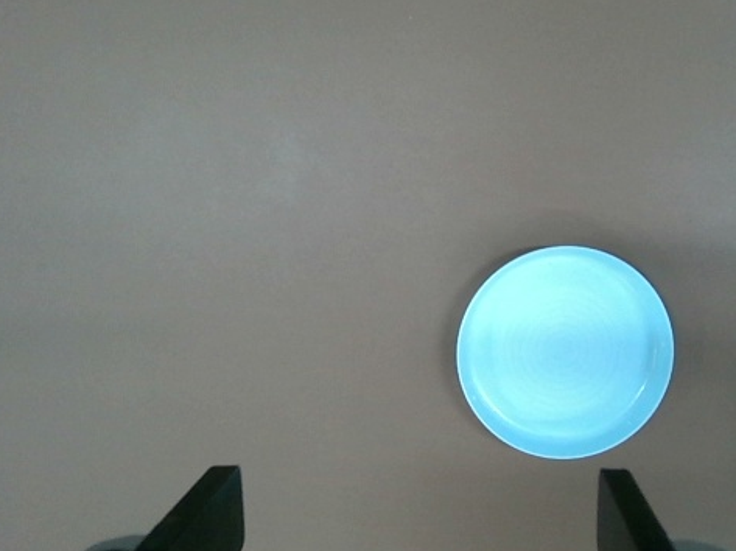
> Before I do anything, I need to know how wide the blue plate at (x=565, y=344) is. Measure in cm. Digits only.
18.4
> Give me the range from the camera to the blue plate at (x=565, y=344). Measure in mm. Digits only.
528
